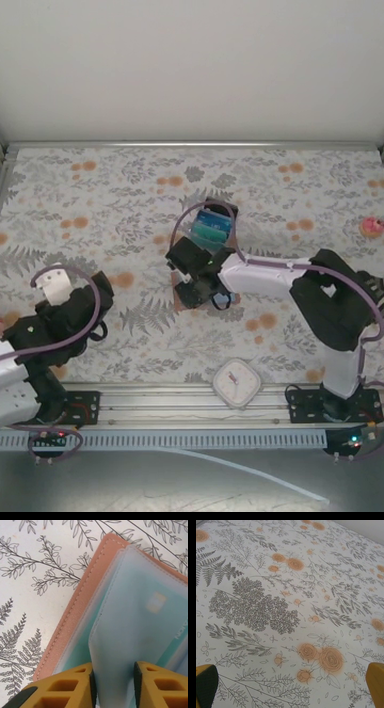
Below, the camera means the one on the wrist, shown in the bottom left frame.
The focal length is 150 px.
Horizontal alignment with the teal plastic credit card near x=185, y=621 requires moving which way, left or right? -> right
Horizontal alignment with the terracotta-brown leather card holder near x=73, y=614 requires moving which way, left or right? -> left
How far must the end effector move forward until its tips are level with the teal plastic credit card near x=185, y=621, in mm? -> 9 mm
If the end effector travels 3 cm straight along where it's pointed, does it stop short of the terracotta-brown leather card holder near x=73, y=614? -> no
